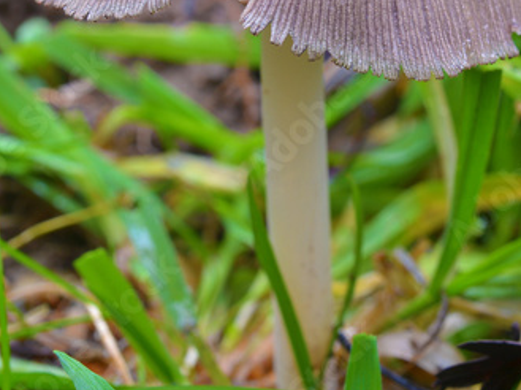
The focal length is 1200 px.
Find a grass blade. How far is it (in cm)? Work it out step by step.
Position in the image: (469, 165)
Endpoints: (437, 292), (488, 72)
Span in pixels = sqrt((488 - 437)^2 + (292 - 72)^2) = 226 px
Real span: about 2.5 cm
Depth = focal length * real span / span in pixels = 1200 * 2.5 / 226 = 13.3 cm
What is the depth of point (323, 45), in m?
0.107
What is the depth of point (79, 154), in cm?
17.0
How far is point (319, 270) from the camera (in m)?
0.133
